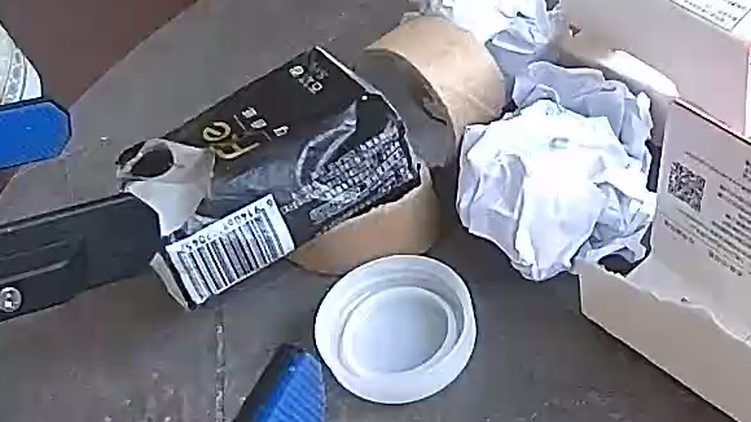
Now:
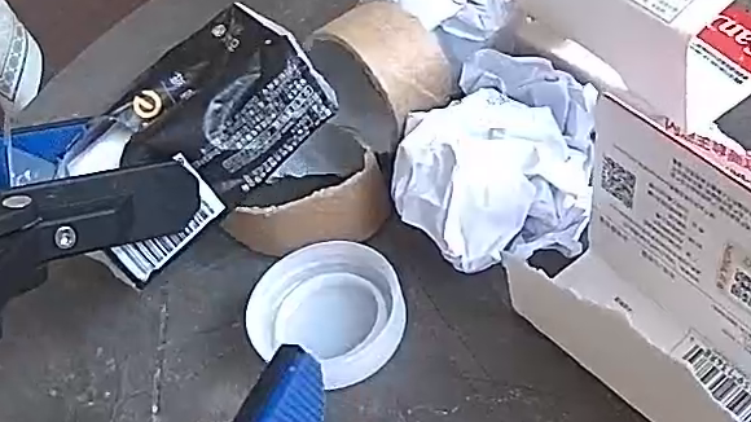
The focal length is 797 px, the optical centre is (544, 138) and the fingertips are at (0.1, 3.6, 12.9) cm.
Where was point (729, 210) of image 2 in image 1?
out of view
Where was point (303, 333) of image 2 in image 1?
[369, 348]
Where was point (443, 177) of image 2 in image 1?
[512, 188]
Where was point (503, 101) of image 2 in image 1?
[560, 112]
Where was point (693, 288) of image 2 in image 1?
out of view
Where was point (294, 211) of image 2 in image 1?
[352, 228]
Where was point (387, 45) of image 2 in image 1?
[444, 60]
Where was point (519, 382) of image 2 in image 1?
[596, 385]
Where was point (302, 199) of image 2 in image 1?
[359, 217]
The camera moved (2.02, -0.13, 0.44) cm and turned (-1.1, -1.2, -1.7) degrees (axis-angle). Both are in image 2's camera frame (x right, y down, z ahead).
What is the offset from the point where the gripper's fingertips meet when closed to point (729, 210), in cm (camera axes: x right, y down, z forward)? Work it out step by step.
In image 1: out of view, so can't triangulate
Estimated depth ≈ 15.4 cm
Right of the camera = (x − centre x) × depth ÷ focal length = (729 − 544) × 15.4 ÷ 797 = 3.6 cm
Down from the camera = (y − centre y) × depth ÷ focal length = (210 − 138) × 15.4 ÷ 797 = 1.4 cm
Offset = (right, down, depth) − fingertips = (3.6, 1.4, 15.4) − (0.1, 3.6, 12.9) = (3.5, -2.2, 2.5) cm
Would closing now pinch that exact spot? no
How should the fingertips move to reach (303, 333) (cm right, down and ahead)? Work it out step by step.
In image 1: (369, 348)
Lens distortion: too large to triangulate
Estimated depth ≈ 19.3 cm
Right of the camera ≈ -6.2 cm
Down from the camera ≈ 5.0 cm
Offset = (right, down, depth) − fingertips = (-6.2, 5.0, 19.3) − (0.1, 3.6, 12.9) = (-6.3, 1.4, 6.4) cm
Would closing now pinch that exact spot? no
